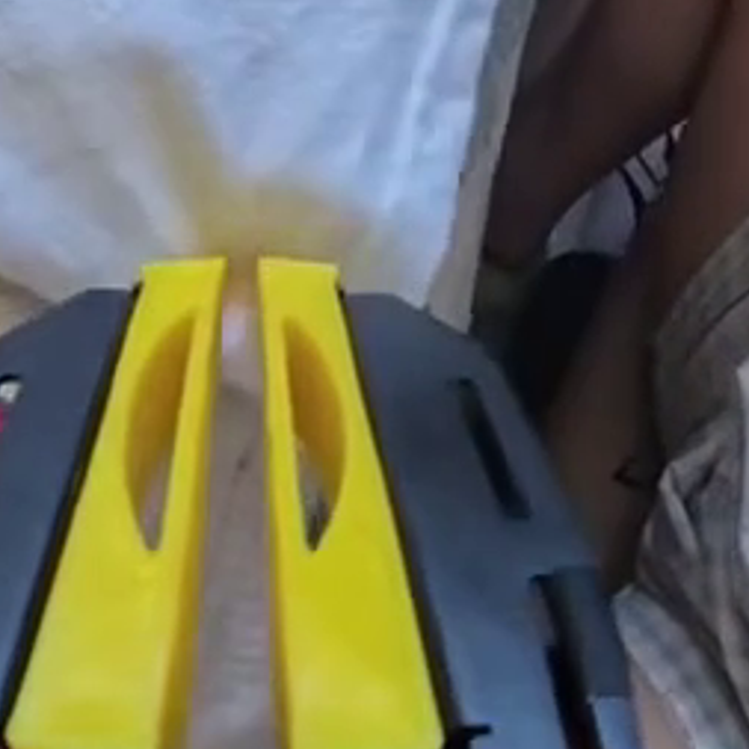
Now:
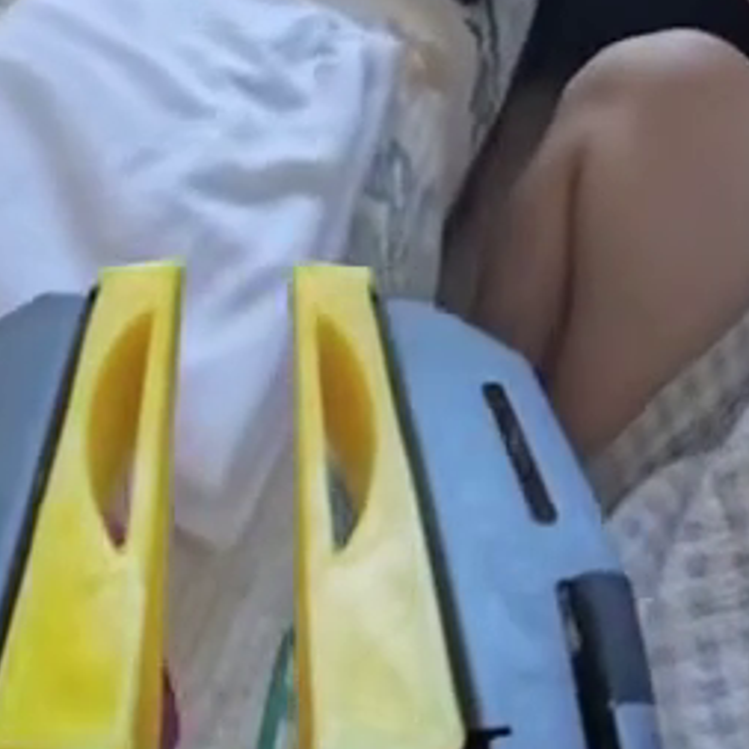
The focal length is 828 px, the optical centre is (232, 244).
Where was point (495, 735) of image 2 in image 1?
on the gripper
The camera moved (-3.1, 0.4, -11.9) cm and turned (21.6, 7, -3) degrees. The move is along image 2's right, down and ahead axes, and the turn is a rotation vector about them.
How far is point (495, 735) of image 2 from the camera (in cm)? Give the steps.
In image 1: it moves with the camera, so can't triangulate
Depth by eye ~ 6.1 cm
